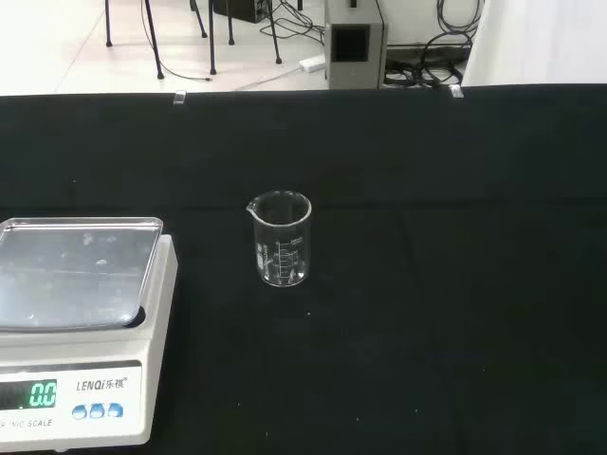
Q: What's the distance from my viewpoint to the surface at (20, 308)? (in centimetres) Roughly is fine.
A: Roughly 56 centimetres.
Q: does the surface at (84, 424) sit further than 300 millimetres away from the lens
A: Yes.
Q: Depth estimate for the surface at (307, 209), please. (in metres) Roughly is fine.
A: Close to 0.65 metres.
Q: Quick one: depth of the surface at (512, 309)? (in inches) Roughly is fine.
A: 26 inches, roughly.
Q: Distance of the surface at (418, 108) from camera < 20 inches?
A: No.
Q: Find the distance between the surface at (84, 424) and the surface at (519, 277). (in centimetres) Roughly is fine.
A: 50 centimetres
